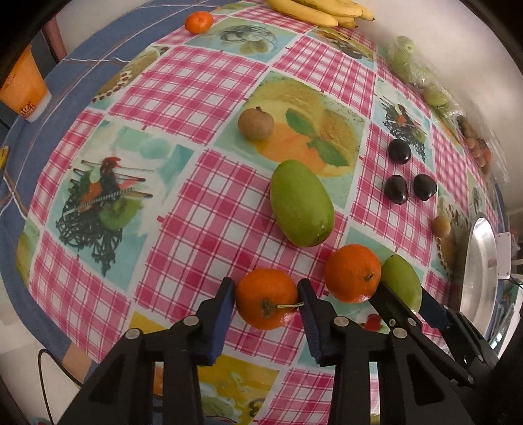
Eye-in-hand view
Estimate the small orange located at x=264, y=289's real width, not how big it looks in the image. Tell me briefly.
Around 34 mm, I'd say.
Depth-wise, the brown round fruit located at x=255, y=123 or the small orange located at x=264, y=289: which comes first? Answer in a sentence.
I'd say the small orange.
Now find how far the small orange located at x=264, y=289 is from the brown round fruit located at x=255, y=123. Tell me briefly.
About 108 mm.
